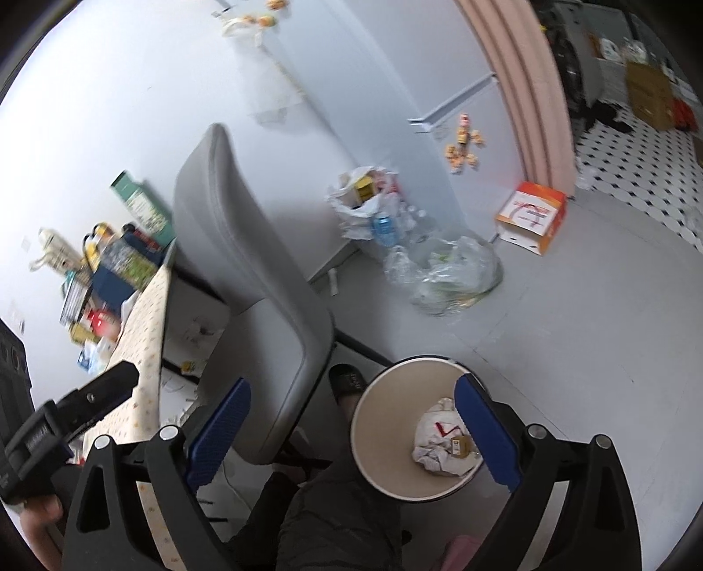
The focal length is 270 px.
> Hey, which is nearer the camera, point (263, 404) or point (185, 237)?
Point (263, 404)
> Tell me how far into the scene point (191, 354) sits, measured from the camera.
About 1211 mm
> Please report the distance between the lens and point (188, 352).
About 1199 mm
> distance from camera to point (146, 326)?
About 388 mm
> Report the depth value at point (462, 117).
About 611 mm
